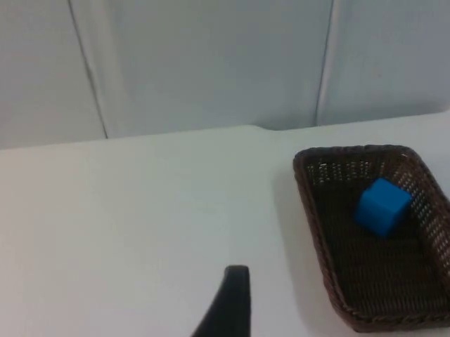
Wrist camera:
| grip width for the large blue cube seen at x=382, y=206 | 6.0 cm |
| straight-line distance the dark brown woven rectangular basket seen at x=320, y=231 to the large blue cube seen at x=382, y=206 | 9.9 cm |
